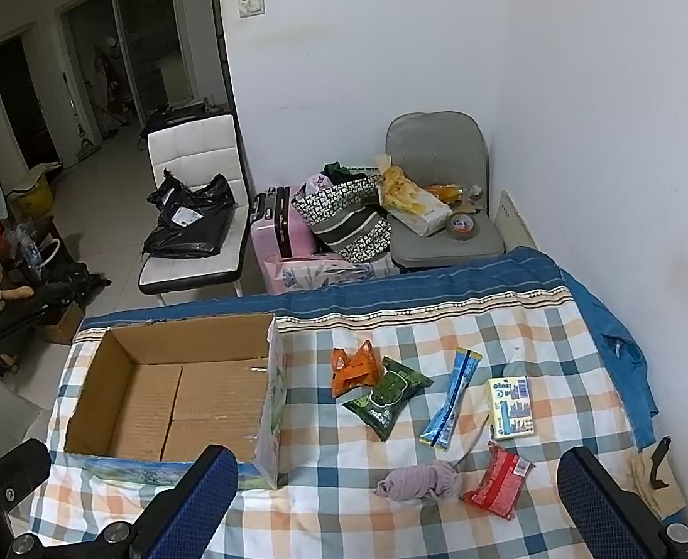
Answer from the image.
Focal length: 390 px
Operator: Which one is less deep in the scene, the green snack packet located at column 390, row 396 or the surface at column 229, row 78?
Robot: Looks like the green snack packet located at column 390, row 396.
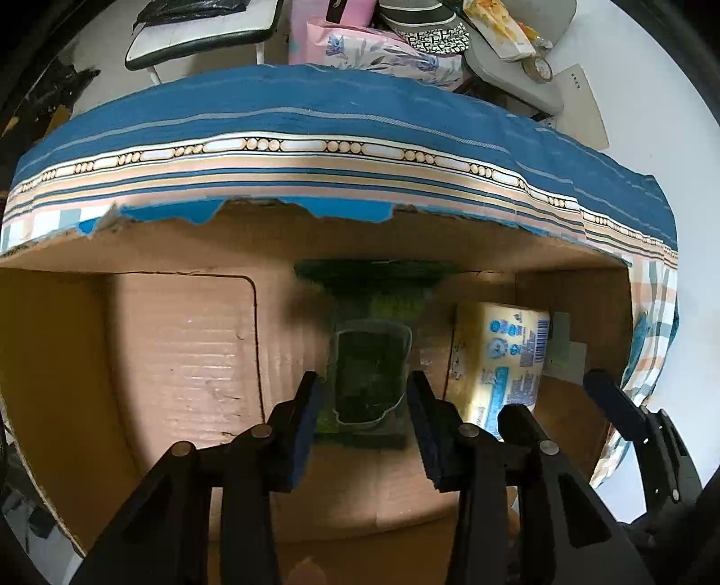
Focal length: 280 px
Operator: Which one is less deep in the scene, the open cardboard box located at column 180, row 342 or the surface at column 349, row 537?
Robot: Looks like the open cardboard box located at column 180, row 342.
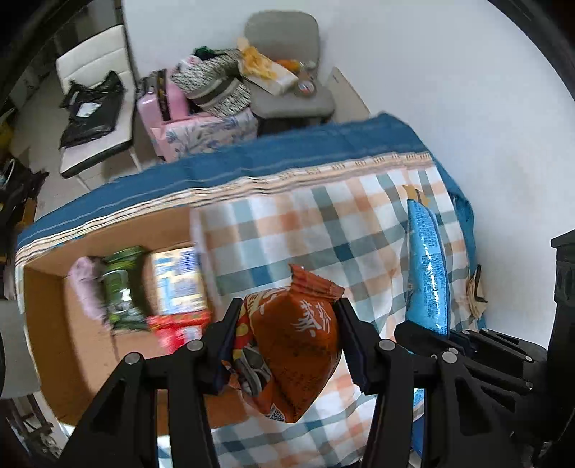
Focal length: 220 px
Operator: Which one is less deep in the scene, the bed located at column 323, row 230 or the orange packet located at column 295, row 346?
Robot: Looks like the orange packet.
